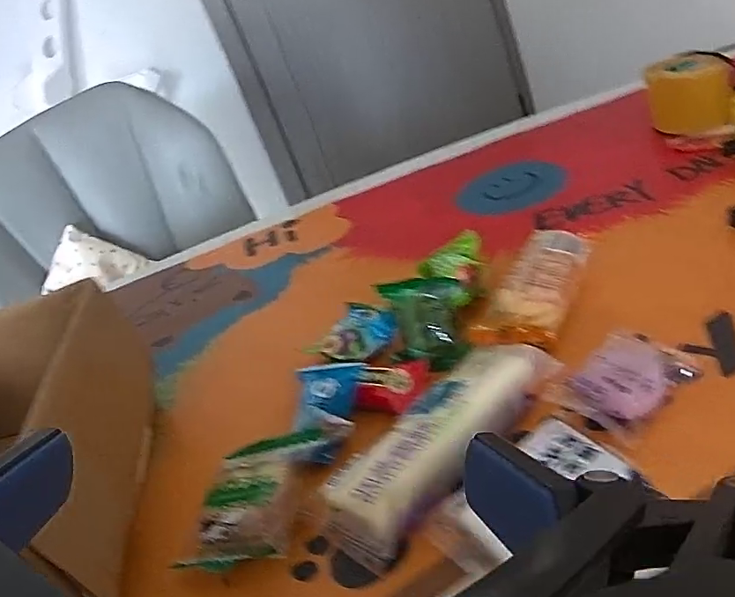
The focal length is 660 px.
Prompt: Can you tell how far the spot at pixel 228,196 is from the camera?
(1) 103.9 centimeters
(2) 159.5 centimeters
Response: (1) 103.9 centimeters

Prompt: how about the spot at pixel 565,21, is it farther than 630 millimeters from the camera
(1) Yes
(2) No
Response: (1) Yes

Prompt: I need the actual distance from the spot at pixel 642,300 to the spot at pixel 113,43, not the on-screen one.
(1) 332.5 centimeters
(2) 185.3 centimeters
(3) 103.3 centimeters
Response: (2) 185.3 centimeters

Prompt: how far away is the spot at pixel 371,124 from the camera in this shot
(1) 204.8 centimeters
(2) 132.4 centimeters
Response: (1) 204.8 centimeters

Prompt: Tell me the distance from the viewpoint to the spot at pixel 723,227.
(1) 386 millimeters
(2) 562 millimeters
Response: (1) 386 millimeters

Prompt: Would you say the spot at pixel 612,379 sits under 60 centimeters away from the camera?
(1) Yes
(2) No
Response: (1) Yes

